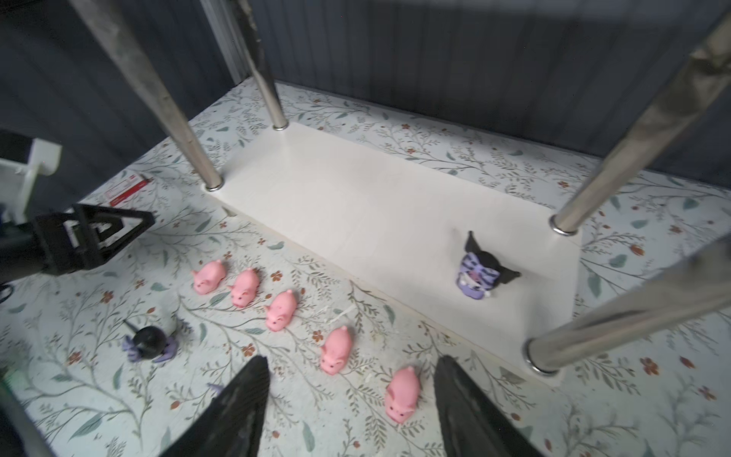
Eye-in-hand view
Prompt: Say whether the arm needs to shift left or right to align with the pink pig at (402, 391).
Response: From what I can see, right.

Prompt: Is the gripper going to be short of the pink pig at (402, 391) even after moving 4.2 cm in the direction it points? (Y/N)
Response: Y.

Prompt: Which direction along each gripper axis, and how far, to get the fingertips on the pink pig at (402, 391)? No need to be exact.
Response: You'd move 0.05 m to the right, 0.18 m down and 0.10 m forward.

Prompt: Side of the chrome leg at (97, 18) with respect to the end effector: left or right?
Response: Left for the chrome leg at (97, 18).

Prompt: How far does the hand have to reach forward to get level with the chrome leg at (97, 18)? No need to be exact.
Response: 0.22 m or so.

